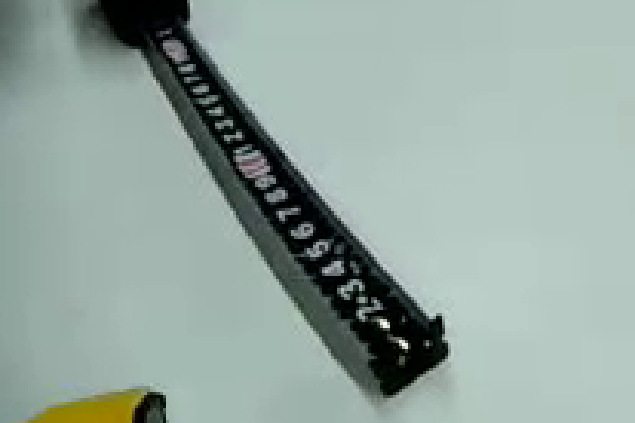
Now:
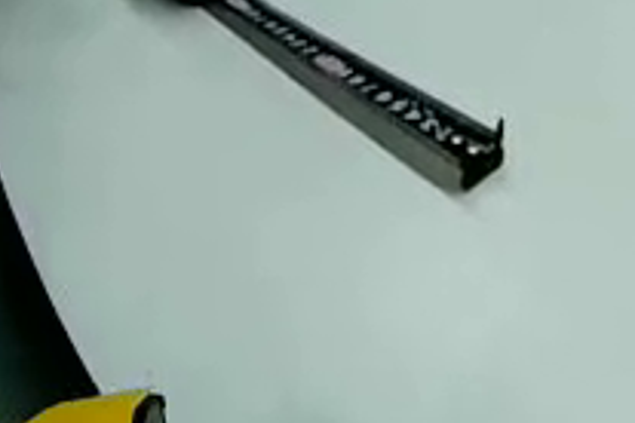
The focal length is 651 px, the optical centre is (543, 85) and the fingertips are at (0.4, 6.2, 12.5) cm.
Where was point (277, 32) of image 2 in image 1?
[199, 91]
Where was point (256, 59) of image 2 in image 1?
[173, 123]
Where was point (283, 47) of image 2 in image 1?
[200, 115]
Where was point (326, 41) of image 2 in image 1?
[249, 106]
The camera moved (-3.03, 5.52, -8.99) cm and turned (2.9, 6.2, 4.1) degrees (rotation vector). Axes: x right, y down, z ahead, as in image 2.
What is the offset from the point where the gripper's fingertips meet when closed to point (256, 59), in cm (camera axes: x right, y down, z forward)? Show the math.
Same point in image 1: (173, 123)
Lens distortion: too large to triangulate
Depth ≈ 31.9 cm
Right of the camera ≈ -15.1 cm
Down from the camera ≈ -1.4 cm
Offset = (right, down, depth) - fingertips = (-15.1, -1.4, 31.9) - (0.4, 6.2, 12.5) = (-15.5, -7.6, 19.4) cm
Is that point where the fingertips would close? no
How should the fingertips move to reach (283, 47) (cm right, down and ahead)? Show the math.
Same point in image 1: (200, 115)
Lens distortion: too large to triangulate
Depth ≈ 31.3 cm
Right of the camera ≈ -13.3 cm
Down from the camera ≈ -2.0 cm
Offset = (right, down, depth) - fingertips = (-13.3, -2.0, 31.3) - (0.4, 6.2, 12.5) = (-13.7, -8.2, 18.8) cm
Is that point where the fingertips would close? no
